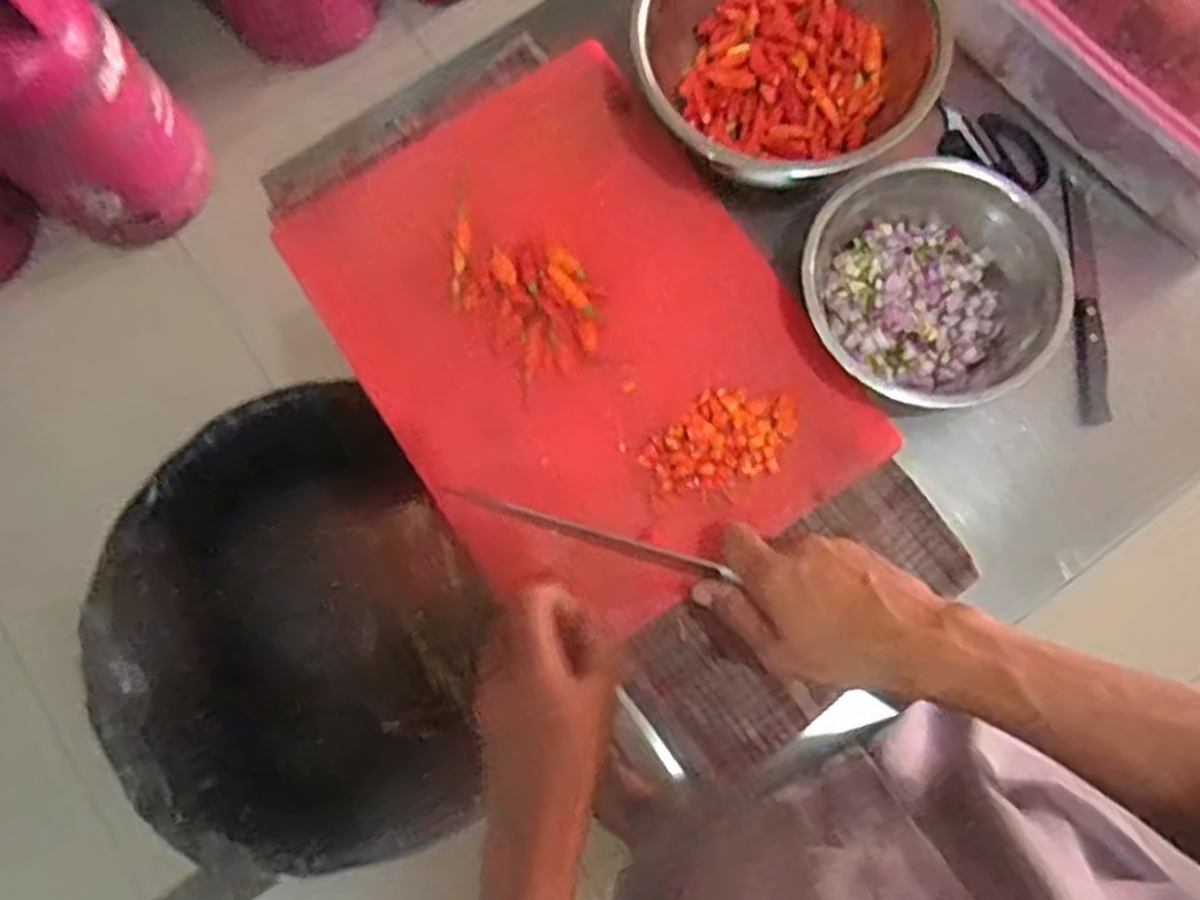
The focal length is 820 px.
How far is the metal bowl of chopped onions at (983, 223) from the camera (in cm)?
56.3
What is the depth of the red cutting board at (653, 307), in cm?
58.5
